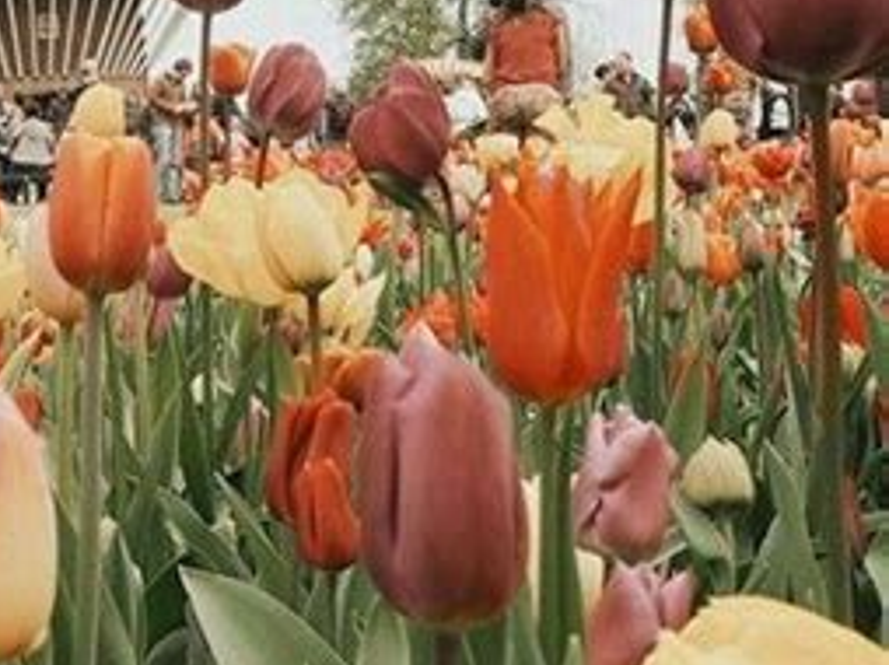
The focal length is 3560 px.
Of the green stem at (824, 351) and the dark maroon tulip at (439, 488), the one with the larger depth is the green stem.
As the crow flies, point (386, 551) to point (838, 54) is 10.8 in.
The camera sees point (838, 54) at a depth of 35.4 in.
Seen from the camera, point (386, 551) lies at a depth of 27.0 in.
In this image, the depth of point (71, 211) is roughly 42.5 in.
The scene depth at point (624, 463) is 38.1 in.
